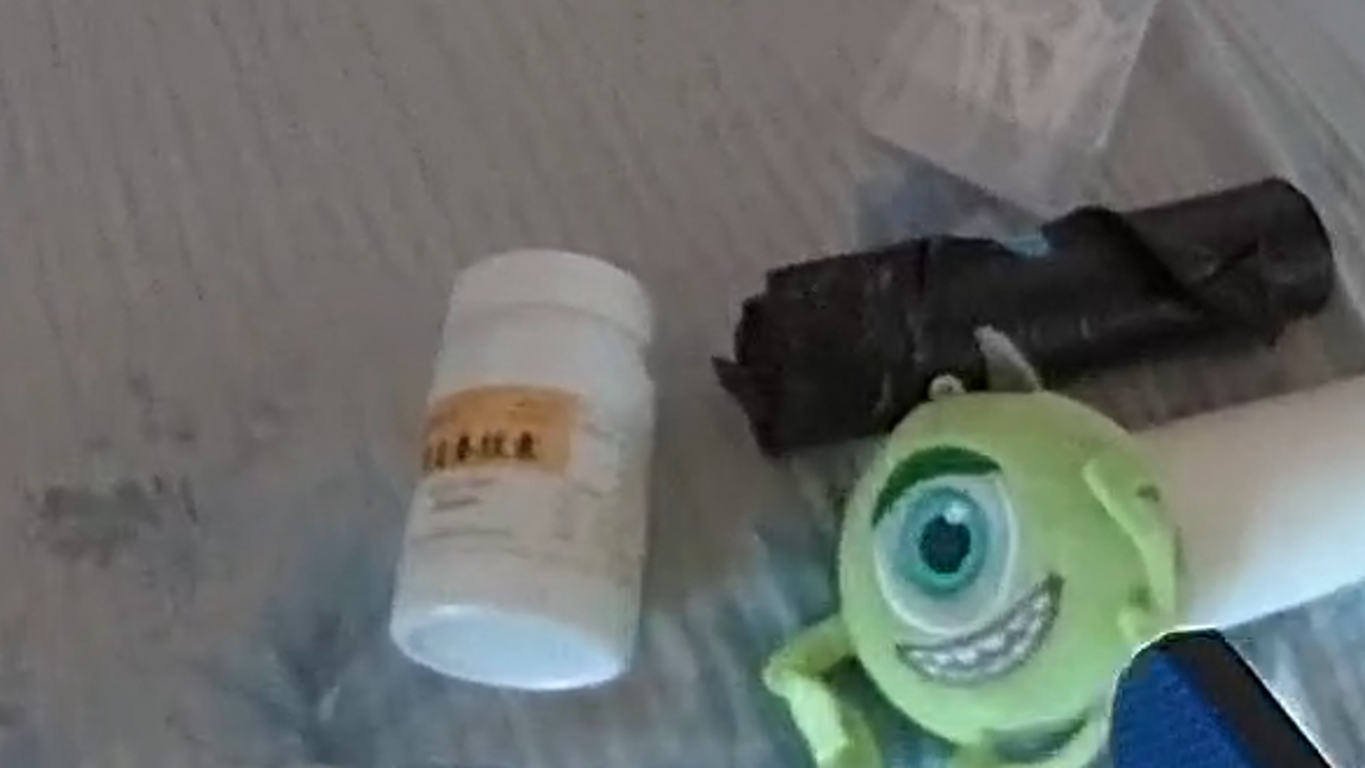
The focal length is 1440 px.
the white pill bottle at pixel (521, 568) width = 4.2 centimeters
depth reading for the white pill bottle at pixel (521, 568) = 25.0 centimeters
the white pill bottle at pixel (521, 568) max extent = 8.5 centimeters
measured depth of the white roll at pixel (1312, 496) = 26.2 centimeters
